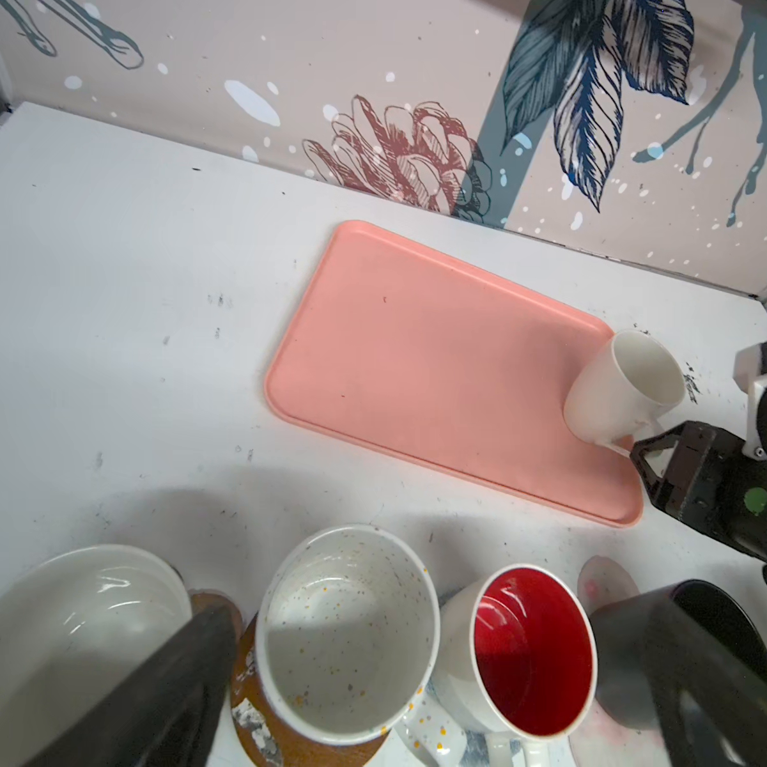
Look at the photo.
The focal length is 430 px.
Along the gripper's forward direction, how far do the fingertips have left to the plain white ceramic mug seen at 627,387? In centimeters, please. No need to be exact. 28 centimeters
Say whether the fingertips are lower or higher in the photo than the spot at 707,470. lower
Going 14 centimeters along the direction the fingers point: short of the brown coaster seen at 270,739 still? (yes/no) no
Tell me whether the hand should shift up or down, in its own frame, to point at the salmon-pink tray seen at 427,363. down
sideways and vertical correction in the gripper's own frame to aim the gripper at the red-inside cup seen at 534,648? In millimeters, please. right: 75 millimeters, down: 221 millimeters
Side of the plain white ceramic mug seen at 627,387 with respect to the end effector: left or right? right
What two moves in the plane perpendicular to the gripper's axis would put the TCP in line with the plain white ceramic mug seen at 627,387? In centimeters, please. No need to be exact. right: 18 centimeters, down: 10 centimeters
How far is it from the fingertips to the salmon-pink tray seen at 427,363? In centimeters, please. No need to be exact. 36 centimeters
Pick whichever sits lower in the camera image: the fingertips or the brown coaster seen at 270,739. the brown coaster seen at 270,739
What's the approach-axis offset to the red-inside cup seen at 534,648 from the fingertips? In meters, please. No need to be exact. 0.14 meters
